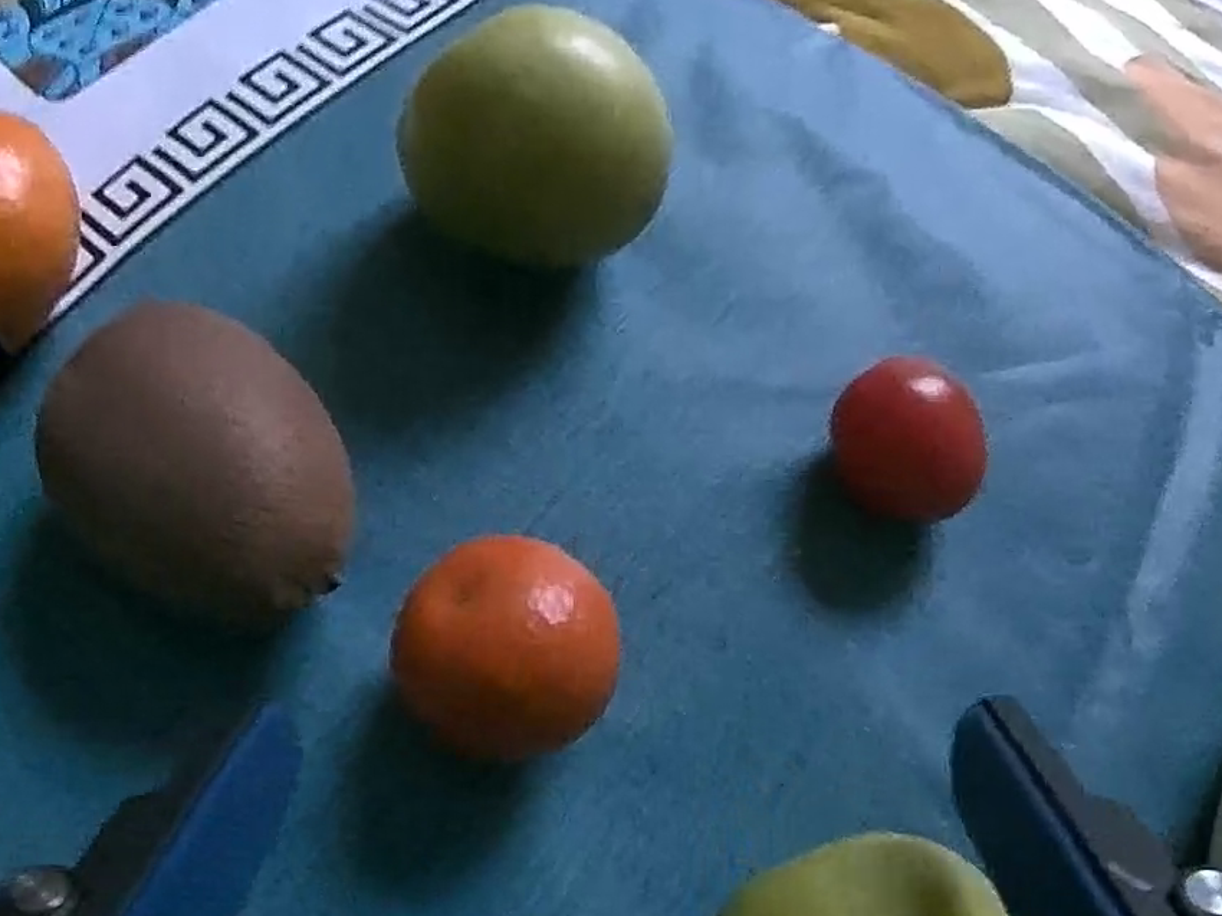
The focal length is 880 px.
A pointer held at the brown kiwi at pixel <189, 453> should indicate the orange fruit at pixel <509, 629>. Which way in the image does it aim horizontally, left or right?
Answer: right
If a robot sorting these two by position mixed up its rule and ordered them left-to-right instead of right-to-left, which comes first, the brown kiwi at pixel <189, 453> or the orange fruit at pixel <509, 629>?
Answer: the brown kiwi
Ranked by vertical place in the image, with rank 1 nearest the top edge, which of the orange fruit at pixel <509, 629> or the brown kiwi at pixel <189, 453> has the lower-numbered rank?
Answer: the brown kiwi
